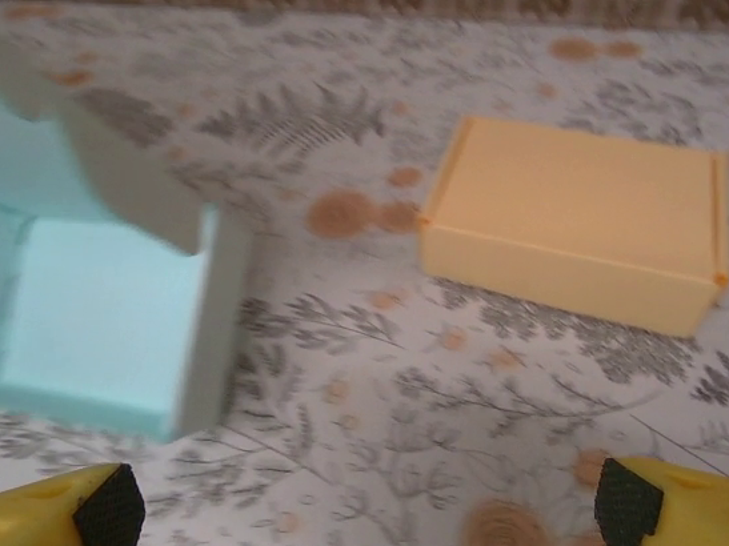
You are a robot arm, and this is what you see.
Quick one: the closed orange cardboard box at pixel column 573, row 221 nearer the lens than the spot at column 704, row 128? -> yes
What's the distance to the spot at column 152, row 450 from the camera position? Answer in a sentence. -> The camera sees the spot at column 152, row 450 at a depth of 26.0 cm.
If I'm looking through this camera, how far away is the spot at column 5, row 297? Answer in a sentence. -> The spot at column 5, row 297 appears at a camera distance of 28.5 cm.
What's the spatial distance between the spot at column 152, row 450 and the closed orange cardboard box at pixel column 573, row 221? Answer in a sentence. -> The real-world distance between the spot at column 152, row 450 and the closed orange cardboard box at pixel column 573, row 221 is approximately 24.7 cm.
Estimate the distance between the camera and the spot at column 243, row 124. Answer in a sentence. -> The z-distance from the camera to the spot at column 243, row 124 is 42.8 cm.
Which of these two is further from the camera: the spot at column 413, row 241, the spot at column 715, row 362? Answer in a sentence. -> Checking the spot at column 413, row 241 against the spot at column 715, row 362, the farther from the camera turns out to be the spot at column 413, row 241.
Work out how far the spot at column 436, row 244 is from the camera's viewpoint. Answer in a sentence. -> The distance between the lens and the spot at column 436, row 244 is 29.0 cm.
How far from the spot at column 243, row 124 is the spot at column 413, row 241? Answer in a sentence. -> A string stretched from the spot at column 413, row 241 to the spot at column 243, row 124 would measure 19.1 cm.
